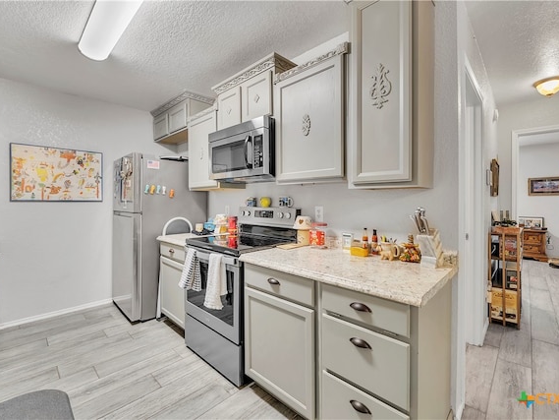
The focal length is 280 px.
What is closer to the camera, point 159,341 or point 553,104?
point 159,341

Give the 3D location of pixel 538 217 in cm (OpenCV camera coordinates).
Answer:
(565, 17, 596)

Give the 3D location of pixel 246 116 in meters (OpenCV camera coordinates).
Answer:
(-0.28, -0.79, 2.37)

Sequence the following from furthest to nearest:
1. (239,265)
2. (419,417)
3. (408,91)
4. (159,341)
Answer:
(159,341) > (239,265) > (408,91) > (419,417)

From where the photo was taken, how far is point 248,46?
90.3 inches

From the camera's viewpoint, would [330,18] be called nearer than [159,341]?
Yes

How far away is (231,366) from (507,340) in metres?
2.37

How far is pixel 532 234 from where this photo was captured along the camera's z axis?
18.5 ft

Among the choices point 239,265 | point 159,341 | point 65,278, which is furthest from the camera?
point 65,278

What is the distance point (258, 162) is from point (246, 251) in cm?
70

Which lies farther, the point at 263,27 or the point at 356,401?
the point at 263,27

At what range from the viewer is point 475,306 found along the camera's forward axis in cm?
230

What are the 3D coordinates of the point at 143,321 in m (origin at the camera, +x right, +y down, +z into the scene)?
(-1.41, 1.15, 2.96)

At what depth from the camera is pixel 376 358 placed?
3.90 ft

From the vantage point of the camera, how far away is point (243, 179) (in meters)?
2.49

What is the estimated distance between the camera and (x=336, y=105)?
173 centimetres

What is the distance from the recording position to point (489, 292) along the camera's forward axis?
8.65 ft

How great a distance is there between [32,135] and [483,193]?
445 cm

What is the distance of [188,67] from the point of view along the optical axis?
2639 millimetres

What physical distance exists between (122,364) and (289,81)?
98.0 inches

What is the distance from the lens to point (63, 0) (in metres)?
1.78

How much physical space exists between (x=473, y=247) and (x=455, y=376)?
1.09m

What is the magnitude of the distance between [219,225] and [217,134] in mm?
876
